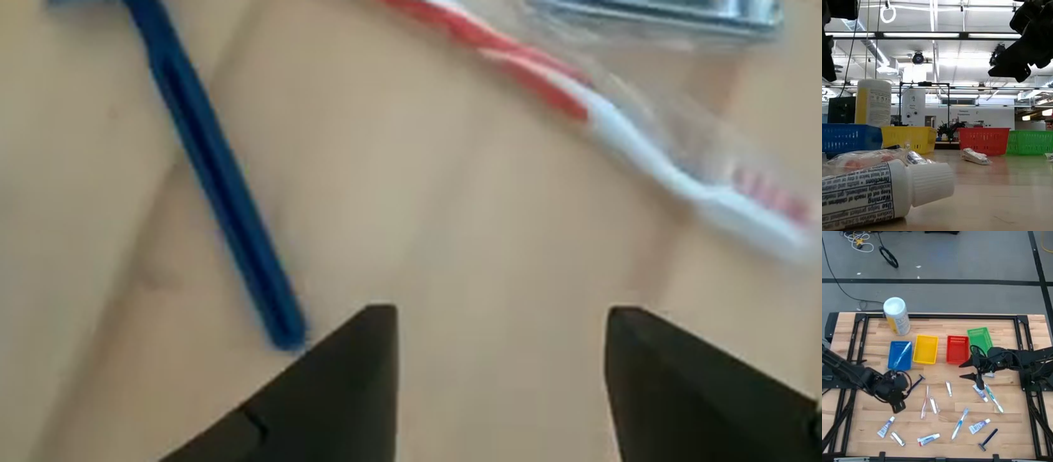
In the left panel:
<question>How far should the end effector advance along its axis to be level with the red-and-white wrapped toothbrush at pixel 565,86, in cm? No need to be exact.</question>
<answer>The red-and-white wrapped toothbrush at pixel 565,86 is 13 cm ahead.</answer>
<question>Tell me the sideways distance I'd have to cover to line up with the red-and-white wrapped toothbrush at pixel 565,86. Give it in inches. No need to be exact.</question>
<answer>That's 1 in to the right.</answer>
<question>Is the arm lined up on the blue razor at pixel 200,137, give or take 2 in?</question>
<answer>No</answer>
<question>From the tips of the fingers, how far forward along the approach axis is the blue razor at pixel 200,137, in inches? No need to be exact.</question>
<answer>Something like 4 in.</answer>
